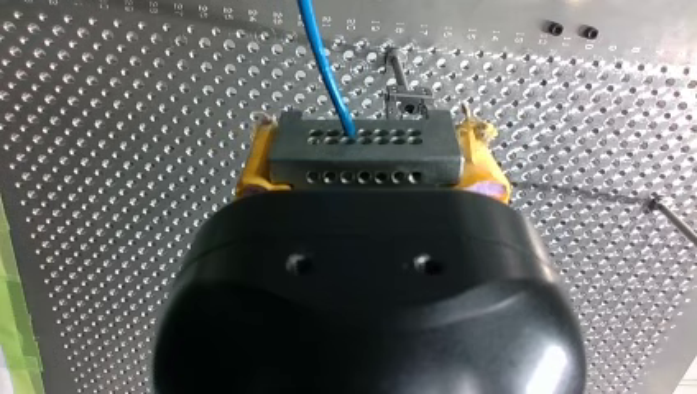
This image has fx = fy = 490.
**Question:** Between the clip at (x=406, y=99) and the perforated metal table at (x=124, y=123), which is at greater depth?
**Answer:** perforated metal table

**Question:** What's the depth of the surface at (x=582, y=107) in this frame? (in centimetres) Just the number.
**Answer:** 44.4

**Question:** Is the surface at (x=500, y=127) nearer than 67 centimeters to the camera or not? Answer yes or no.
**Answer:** Yes.

